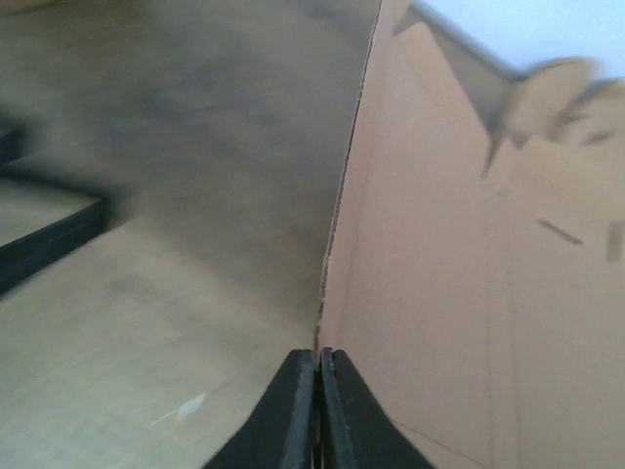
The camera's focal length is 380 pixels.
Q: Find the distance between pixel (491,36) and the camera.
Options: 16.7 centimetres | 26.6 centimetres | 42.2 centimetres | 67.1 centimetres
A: 42.2 centimetres
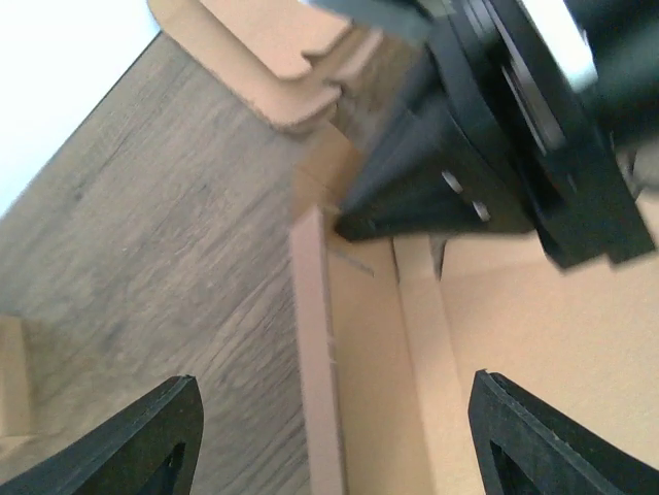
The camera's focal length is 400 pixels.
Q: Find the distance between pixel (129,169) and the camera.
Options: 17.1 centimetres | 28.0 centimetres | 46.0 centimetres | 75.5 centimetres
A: 46.0 centimetres
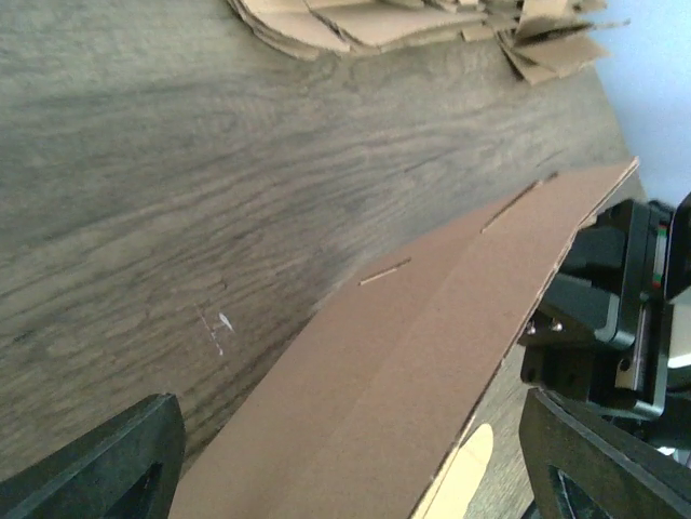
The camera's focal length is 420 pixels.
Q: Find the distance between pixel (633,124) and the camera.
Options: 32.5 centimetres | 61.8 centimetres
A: 61.8 centimetres
